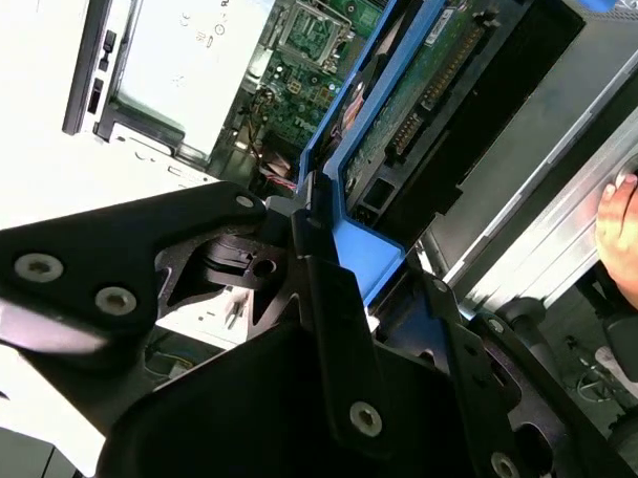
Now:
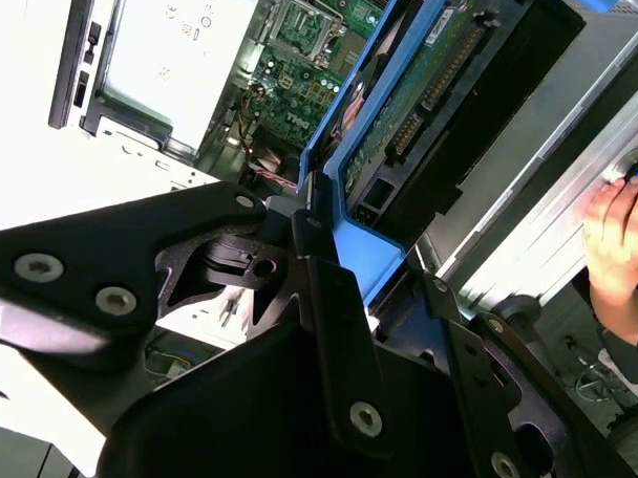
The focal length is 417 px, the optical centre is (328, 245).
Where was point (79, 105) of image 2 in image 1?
[93, 111]
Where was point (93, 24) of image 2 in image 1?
[109, 32]
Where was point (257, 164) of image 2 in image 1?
[268, 169]
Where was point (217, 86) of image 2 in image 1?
[231, 94]
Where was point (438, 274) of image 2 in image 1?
[445, 277]
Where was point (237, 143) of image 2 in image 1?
[246, 147]
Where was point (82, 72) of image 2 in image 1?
[96, 80]
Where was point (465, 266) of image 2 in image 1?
[473, 270]
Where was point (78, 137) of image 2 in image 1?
[91, 143]
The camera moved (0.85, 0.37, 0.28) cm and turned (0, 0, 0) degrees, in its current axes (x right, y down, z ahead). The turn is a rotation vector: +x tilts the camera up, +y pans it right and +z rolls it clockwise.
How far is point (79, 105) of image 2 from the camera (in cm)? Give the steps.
Match in image 1: (93, 111)
Lens distortion: small
Corrected for the turn = (93, 111) rotated by (0, 0, 0) degrees = (93, 111)
Parallax in x = 93 − 79 = 14 px
Pixels from centre = 93 − 328 = -235 px
Depth = (focal length × move right − pixels from centre × move ahead) ÷ parallax = (417 × 0.85 − (-235) × 0.28) ÷ 14 = (354.45 − (-65.8)) ÷ 14 = 420.25 ÷ 14 = 30.0 cm
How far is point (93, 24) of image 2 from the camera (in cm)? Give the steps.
Match in image 1: (109, 32)
Lens distortion: small
Corrected for the turn = (109, 32) rotated by (0, 0, 0) degrees = (109, 32)
Parallax in x = 109 − 93 = 16 px
Pixels from centre = 109 − 328 = -219 px
Depth = (focal length × move right − pixels from centre × move ahead) ÷ parallax = (417 × 0.85 − (-219) × 0.28) ÷ 16 = (354.45 − (-61.32)) ÷ 16 = 415.77 ÷ 16 = 26.0 cm
